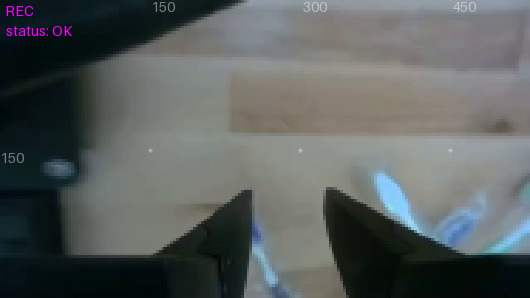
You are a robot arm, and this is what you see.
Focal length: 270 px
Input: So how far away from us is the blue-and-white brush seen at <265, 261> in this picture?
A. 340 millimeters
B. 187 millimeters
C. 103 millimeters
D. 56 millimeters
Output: B
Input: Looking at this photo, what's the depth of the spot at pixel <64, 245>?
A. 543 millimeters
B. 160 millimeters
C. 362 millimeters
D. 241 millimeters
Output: B
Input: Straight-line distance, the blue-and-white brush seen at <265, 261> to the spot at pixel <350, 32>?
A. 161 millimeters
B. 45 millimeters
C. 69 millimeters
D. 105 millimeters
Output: A
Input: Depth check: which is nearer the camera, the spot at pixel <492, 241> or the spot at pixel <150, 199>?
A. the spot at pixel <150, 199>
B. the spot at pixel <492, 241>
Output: A
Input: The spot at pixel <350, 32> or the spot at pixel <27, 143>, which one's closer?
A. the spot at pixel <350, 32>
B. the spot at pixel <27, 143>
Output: B
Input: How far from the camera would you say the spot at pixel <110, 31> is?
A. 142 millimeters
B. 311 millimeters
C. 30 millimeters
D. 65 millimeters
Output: A
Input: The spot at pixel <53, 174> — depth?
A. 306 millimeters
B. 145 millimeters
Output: B
